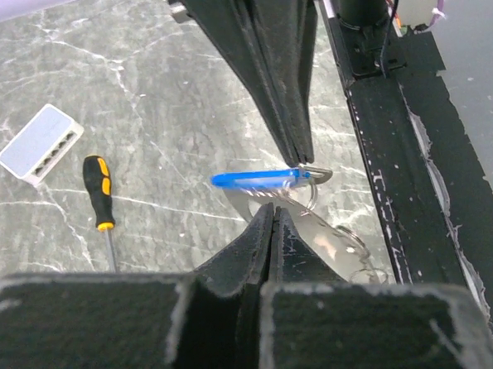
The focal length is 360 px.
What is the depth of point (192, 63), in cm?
52.5
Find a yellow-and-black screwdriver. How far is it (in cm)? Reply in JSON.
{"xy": [94, 170], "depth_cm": 44.7}
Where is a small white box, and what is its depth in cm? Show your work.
Location: (50, 132)
Opposite edges: (13, 174), (66, 115)
Apparent size = √((66 - 13)² + (174 - 115)²) = 79 px
Physical size ≈ 10.3 cm
Distance = focal length × physical size / apparent size = 360 × 10.3 / 79 = 46.9 cm
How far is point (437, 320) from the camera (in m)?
0.032
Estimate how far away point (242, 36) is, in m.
0.127
